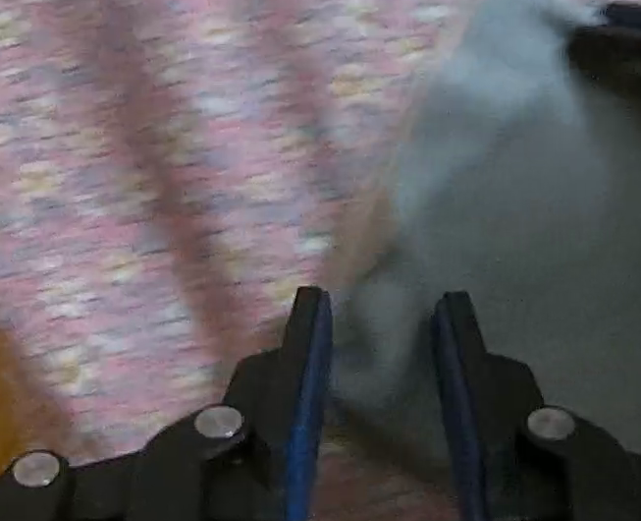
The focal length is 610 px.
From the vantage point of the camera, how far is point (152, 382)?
136 mm

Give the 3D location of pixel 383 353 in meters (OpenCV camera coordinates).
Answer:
(0.013, 0.019, 0.124)

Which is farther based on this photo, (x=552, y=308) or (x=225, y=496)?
(x=552, y=308)

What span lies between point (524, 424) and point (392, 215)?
0.06 m

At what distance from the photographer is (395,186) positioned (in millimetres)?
132

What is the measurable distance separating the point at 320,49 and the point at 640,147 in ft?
0.27

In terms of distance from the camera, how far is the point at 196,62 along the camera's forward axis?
0.14 metres

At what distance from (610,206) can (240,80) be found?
0.300 ft

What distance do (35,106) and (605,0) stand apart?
0.16m

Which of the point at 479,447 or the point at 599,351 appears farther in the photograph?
the point at 599,351

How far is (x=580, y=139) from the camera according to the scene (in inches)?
5.25

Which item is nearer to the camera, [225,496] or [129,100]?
[225,496]

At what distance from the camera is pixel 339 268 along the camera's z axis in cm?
13.0

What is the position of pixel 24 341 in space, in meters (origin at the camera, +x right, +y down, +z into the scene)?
(-0.073, 0.022, 0.136)

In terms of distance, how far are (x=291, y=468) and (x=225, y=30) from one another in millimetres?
102

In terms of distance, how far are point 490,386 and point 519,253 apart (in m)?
0.04

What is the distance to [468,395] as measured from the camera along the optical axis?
91 mm

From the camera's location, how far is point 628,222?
0.13 m

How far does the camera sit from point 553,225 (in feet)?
0.42

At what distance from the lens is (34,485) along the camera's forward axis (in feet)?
0.23

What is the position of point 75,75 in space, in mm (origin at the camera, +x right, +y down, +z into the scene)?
(-66, -46, 145)
